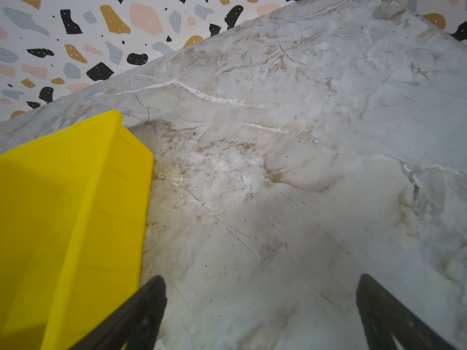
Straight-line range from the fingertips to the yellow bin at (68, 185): 35 cm.
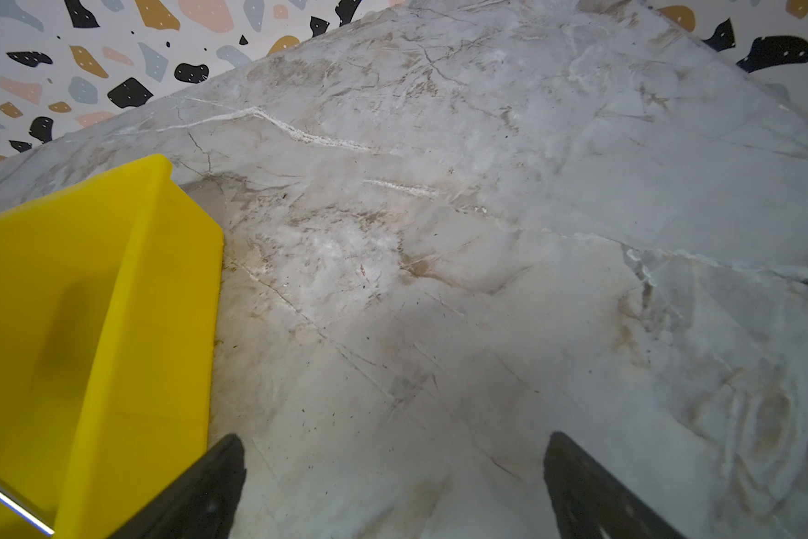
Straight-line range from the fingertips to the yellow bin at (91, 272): 33 cm.
